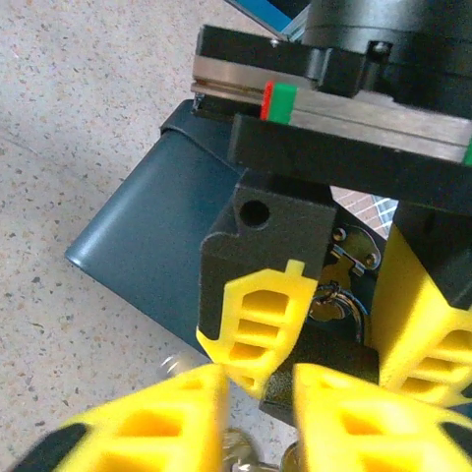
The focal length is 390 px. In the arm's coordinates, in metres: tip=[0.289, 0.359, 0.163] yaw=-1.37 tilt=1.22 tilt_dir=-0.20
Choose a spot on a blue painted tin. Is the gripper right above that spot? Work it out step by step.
Blue painted tin: pixel (160, 241)
Going straight down, the gripper lands at: (31, 437)
Offset right in the image ~ -0.014 m (measured in the arm's xy plane; from this camera angle, the point appears right of the landing spot)
Offset up in the image ~ 0.050 m
Image right, in the arm's axes = (cos(yaw), sin(yaw)) = (cos(-1.37), sin(-1.37)) = (0.199, -0.980)
Image up, in the arm's axes = (-sin(yaw), cos(yaw)) = (0.980, 0.199)
Move = offset right * image right + offset up * image up = -0.014 * (0.199, -0.980) + 0.050 * (0.980, 0.199) = (0.046, 0.024) m
New position = tip + move = (0.289, 0.359) + (0.046, 0.024) = (0.335, 0.383) m
Distance to move = sqrt(0.046**2 + 0.024**2) = 0.052 m
Lined up (within 0.02 m)? 0.052 >= 0.02, so no
